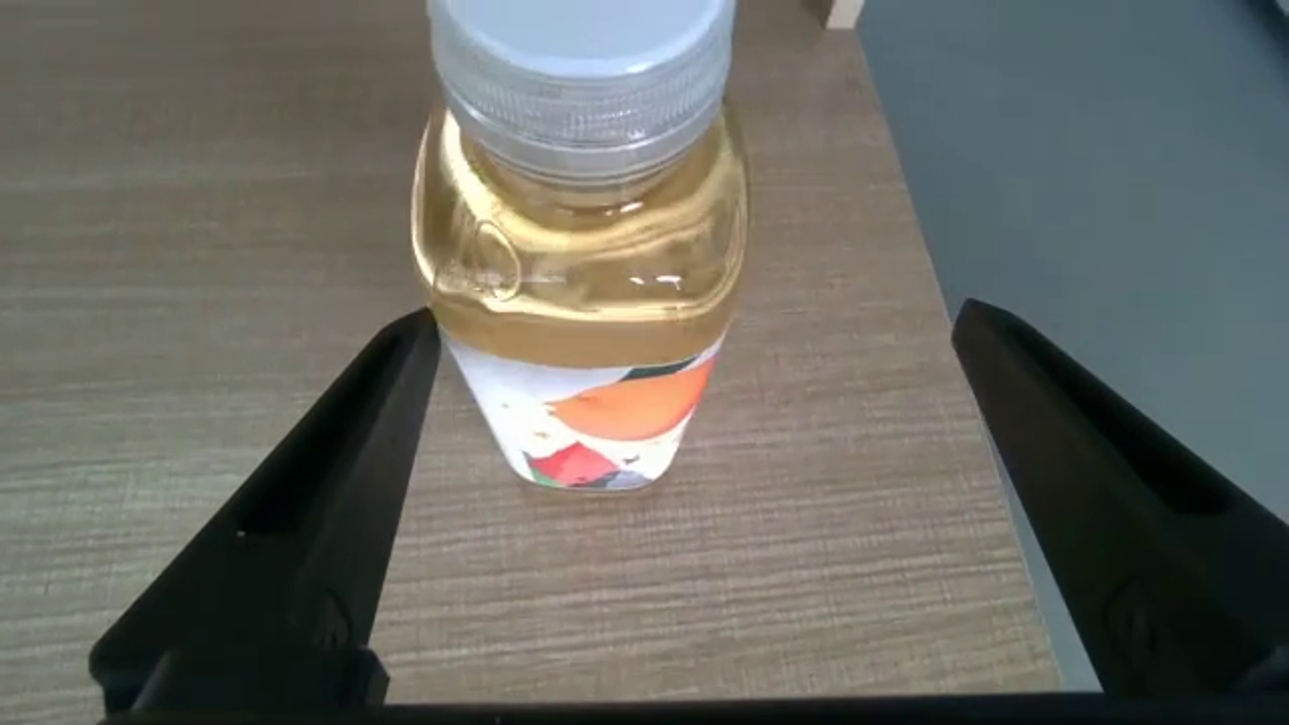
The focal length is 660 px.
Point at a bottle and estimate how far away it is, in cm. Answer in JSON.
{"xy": [579, 303], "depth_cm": 10.9}
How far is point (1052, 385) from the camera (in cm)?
9.4
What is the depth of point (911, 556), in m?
0.24
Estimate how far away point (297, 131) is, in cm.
29.6
